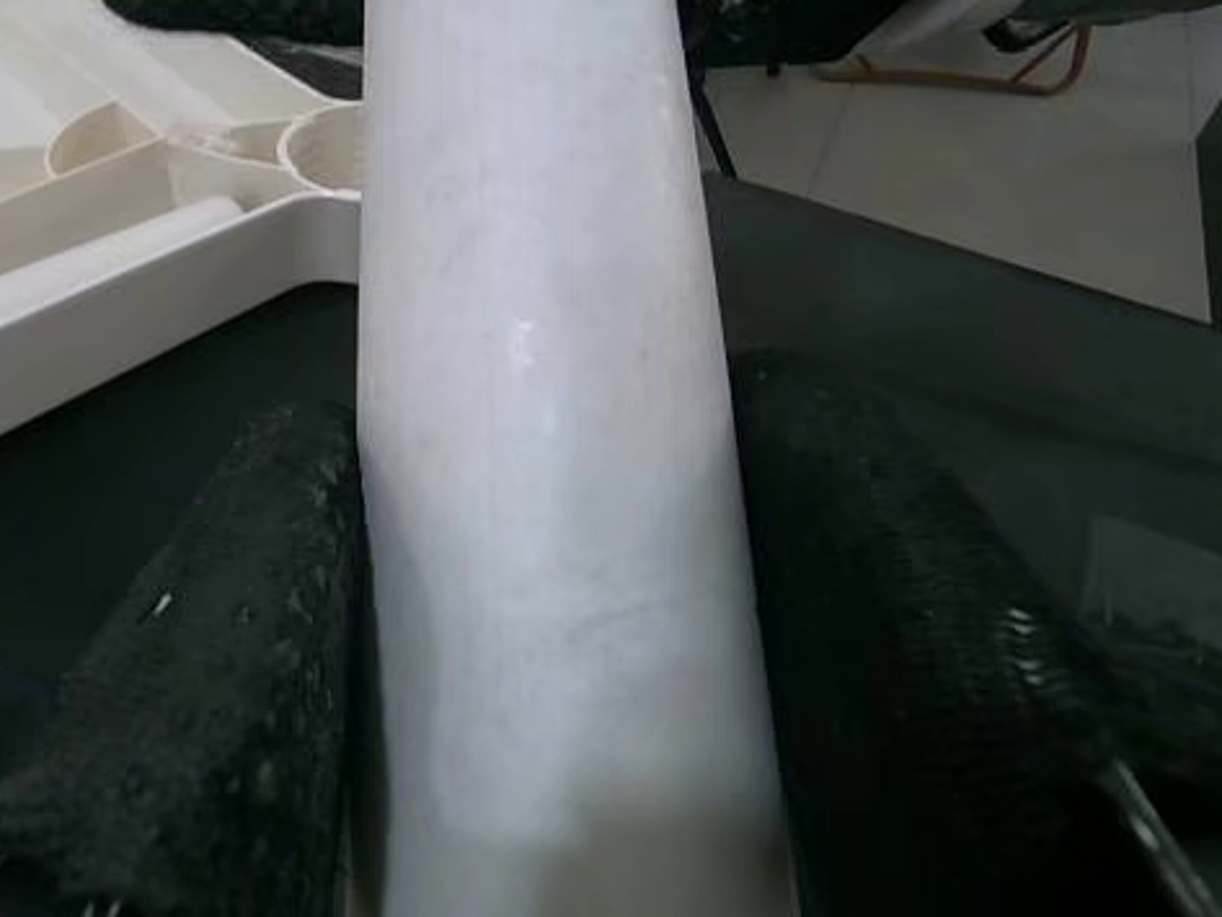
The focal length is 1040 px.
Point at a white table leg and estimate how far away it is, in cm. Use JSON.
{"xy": [536, 391], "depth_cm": 8.1}
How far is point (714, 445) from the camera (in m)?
0.084
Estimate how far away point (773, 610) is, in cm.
8.0
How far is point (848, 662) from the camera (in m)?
0.068
